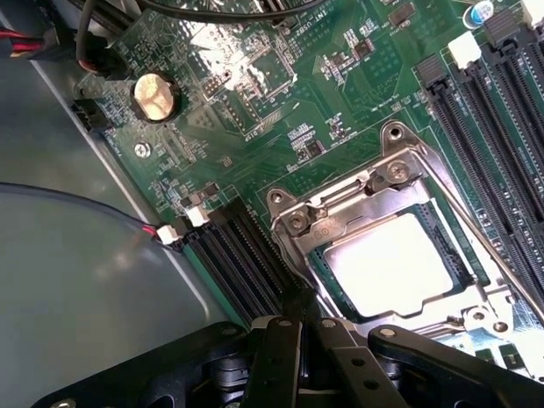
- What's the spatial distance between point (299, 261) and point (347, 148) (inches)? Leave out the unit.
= 2.2
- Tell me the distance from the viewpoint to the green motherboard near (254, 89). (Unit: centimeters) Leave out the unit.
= 14.3
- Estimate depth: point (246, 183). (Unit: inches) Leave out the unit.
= 6.3
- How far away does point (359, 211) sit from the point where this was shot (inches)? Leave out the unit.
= 5.5
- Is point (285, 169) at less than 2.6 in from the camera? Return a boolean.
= False
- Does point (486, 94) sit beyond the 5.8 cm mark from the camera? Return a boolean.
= True
